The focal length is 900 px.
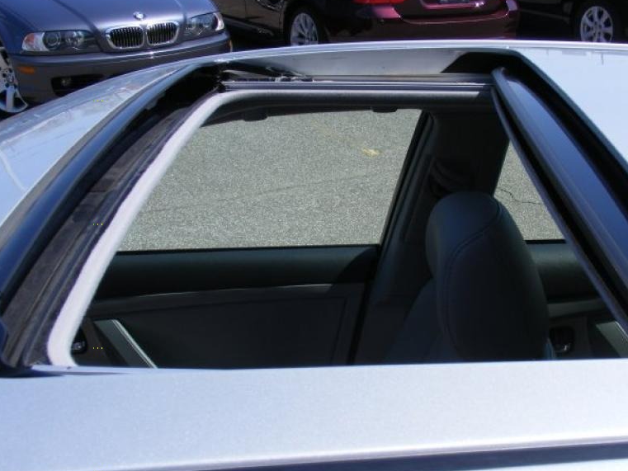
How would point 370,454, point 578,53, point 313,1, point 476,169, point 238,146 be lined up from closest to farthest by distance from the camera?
point 370,454
point 578,53
point 476,169
point 238,146
point 313,1

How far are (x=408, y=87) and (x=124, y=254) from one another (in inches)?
47.0

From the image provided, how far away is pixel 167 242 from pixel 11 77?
2.95 metres

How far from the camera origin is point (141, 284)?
2.76 m

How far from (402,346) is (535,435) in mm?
1380

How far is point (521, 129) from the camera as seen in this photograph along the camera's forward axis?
1697 millimetres

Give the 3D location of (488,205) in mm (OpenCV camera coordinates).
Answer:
(396, -68, 2040)

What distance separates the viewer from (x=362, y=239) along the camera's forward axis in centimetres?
463

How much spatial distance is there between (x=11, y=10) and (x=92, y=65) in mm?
848

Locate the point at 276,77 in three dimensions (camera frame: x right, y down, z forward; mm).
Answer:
(-88, -377, 2173)

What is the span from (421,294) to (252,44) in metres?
7.51

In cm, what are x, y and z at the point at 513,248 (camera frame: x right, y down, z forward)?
(42, 3, 190)

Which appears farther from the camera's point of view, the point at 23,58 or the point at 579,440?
the point at 23,58

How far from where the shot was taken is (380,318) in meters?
2.68

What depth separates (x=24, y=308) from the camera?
48.7 inches

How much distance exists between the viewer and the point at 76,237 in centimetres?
141

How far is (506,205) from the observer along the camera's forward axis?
5042 mm

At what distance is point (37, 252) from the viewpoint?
1.37 m

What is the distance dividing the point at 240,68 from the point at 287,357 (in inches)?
34.8

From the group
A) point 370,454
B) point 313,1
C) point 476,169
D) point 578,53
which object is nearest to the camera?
point 370,454

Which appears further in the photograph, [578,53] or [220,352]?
[220,352]

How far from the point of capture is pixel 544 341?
1.71m

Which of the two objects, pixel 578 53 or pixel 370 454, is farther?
pixel 578 53
